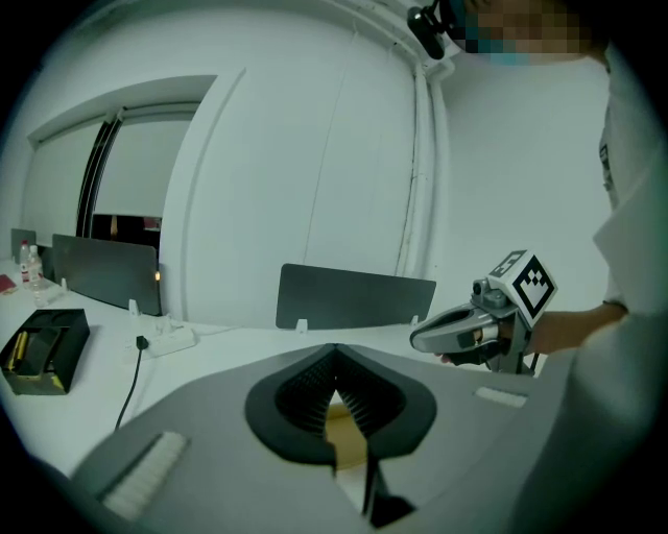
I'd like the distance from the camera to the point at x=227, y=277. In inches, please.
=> 20.9 in
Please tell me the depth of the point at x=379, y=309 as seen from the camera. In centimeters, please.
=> 66.9 cm
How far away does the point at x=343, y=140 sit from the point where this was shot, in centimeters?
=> 61.4 cm
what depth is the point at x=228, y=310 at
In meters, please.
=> 0.546 m
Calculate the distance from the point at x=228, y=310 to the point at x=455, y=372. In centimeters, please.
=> 69.8 cm
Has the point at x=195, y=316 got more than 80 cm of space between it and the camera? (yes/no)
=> No
